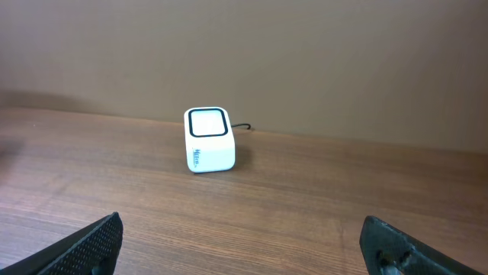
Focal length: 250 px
The range from the camera to the white barcode scanner is 0.467 metres.
Measured sideways from the fingers, the position of the white barcode scanner is 0.063 metres to the left.
